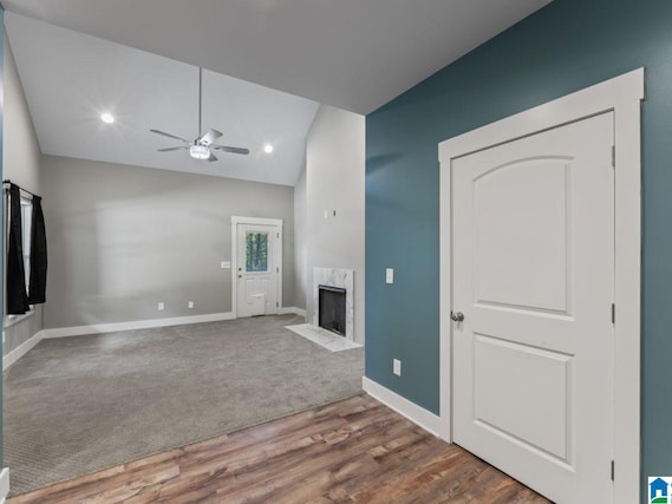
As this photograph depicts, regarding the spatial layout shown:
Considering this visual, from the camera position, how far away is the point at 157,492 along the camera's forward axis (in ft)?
5.79

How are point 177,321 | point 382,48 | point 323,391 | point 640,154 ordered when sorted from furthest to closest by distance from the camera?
point 177,321, point 323,391, point 382,48, point 640,154

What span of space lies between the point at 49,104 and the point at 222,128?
2270 millimetres

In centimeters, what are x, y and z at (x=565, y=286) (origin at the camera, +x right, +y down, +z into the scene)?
(116, 17, 158)

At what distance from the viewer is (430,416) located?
232cm

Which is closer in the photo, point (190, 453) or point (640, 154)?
point (640, 154)

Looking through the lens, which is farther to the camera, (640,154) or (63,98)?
(63,98)

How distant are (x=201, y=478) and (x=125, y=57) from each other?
4.77m

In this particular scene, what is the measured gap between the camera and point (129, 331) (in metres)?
5.52

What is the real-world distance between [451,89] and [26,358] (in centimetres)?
569

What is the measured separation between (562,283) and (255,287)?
607 cm

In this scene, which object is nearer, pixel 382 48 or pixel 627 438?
pixel 627 438

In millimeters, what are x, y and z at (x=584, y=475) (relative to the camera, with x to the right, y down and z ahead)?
(1204, 1083, 1517)

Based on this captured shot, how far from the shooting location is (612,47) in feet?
4.67

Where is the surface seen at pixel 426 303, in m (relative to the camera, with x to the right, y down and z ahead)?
(0.68, 0.39, 2.36)

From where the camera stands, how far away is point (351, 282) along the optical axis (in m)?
4.81

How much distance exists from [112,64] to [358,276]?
4.28 m

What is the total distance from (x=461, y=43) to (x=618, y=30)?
2.63 ft

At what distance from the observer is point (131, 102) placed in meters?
4.71

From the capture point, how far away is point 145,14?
1764 mm

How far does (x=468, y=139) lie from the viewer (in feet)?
6.65

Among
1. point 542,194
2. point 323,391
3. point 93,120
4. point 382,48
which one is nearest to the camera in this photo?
point 542,194

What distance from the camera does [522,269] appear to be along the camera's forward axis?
1762mm
